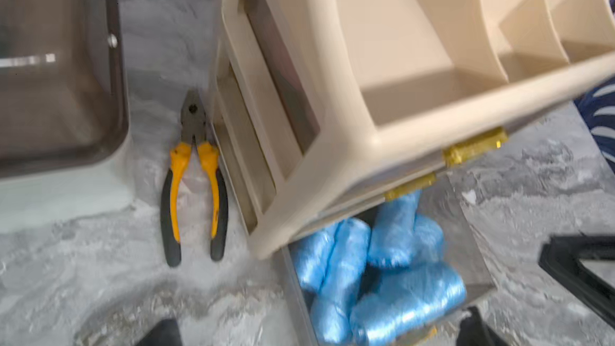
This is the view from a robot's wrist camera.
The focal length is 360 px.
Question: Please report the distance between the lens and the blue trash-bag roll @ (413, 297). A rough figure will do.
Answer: Looks like 299 millimeters.

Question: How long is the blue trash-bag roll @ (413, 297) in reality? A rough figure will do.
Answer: Roughly 104 millimeters.

